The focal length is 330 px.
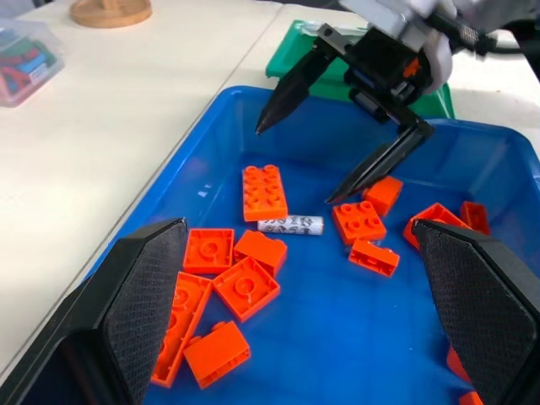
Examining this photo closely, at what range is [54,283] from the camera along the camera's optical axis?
0.737ft

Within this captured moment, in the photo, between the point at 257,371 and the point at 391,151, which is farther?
the point at 391,151

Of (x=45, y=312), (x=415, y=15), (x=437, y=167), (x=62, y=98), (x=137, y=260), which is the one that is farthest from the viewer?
(x=62, y=98)

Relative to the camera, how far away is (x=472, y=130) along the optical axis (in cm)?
25.3

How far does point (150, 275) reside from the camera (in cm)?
7.5

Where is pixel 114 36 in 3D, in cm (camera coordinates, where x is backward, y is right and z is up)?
(-50.6, -23.8, 25.9)

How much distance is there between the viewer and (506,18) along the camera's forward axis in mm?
202

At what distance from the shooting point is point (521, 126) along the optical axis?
0.373 m

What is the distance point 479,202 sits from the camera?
0.266 m

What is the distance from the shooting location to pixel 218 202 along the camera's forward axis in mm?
267

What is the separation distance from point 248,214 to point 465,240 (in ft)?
0.560

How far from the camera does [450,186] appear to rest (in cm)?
28.1

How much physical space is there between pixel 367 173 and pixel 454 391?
5.19 inches

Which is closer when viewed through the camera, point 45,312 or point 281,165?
point 45,312

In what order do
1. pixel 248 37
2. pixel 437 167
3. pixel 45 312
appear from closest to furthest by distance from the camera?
1. pixel 45 312
2. pixel 437 167
3. pixel 248 37

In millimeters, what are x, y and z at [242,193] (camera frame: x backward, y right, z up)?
(-274, -22, 9)

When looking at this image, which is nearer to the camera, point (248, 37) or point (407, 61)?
point (407, 61)

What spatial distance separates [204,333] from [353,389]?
88 millimetres

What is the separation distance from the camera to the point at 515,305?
2.38 inches

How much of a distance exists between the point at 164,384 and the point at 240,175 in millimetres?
172

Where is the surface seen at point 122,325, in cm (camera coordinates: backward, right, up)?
(-6.2, -2.7, -2.3)

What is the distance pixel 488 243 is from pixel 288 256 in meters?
0.165

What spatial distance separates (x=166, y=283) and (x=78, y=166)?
27.3cm
